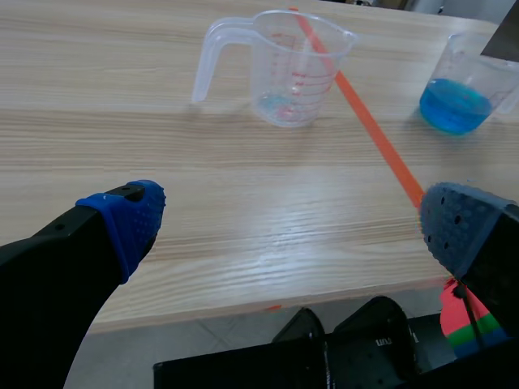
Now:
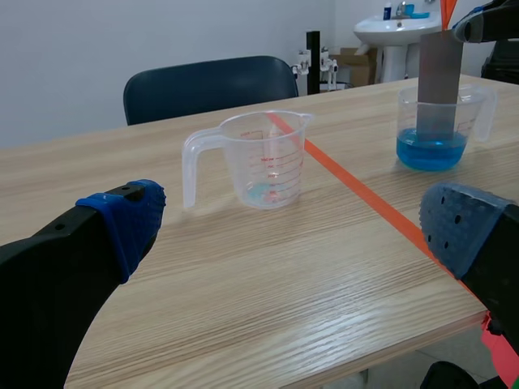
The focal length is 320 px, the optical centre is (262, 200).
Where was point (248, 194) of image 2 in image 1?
[263, 106]
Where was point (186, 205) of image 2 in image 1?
[196, 98]
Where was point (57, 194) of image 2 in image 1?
[48, 43]
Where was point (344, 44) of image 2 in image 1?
out of view
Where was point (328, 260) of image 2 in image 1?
[328, 195]
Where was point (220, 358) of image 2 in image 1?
[213, 262]
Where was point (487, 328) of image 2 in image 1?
[451, 292]
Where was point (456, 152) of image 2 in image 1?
[477, 120]
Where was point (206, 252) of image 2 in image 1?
[210, 155]
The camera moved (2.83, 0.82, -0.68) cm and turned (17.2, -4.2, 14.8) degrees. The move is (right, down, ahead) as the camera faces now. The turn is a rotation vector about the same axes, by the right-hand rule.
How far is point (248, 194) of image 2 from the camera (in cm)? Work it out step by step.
In image 1: (263, 106)
Lens distortion: small
With the camera's turn undone = (263, 106) rotated by (-17.2, 4.2, -14.8) degrees = (275, 203)
Disparity in x = 275 − 248 = 27 px
Pixels from centre = 275 − 262 = 13 px
Depth = (focal length × move right − pixels from centre × move ahead) ÷ disparity = (320 × 2.83 − 13 × (-0.68)) ÷ 27 = (905.6 − (-8.84)) ÷ 27 = 914.44 ÷ 27 = 33.9 cm
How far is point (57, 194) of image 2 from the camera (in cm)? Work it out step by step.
In image 1: (48, 43)
Lens distortion: small
With the camera's turn undone = (48, 43) rotated by (-17.2, 4.2, -14.8) degrees = (76, 202)
Disparity in x = 76 − 57 = 19 px
Pixels from centre = 76 − 262 = -186 px
Depth = (focal length × move right − pixels from centre × move ahead) ÷ disparity = (320 × 2.83 − (-186) × (-0.68)) ÷ 19 = (905.6 − 126.48) ÷ 19 = 779.12 ÷ 19 = 41.0 cm
